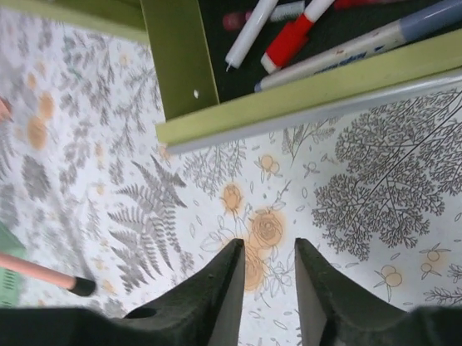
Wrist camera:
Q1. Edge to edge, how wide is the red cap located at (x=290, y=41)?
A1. 1.5 cm.

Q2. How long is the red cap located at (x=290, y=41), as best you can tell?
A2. 3.1 cm.

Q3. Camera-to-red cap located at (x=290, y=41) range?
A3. 21.0 cm.

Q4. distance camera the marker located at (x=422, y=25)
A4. 17.7 cm.

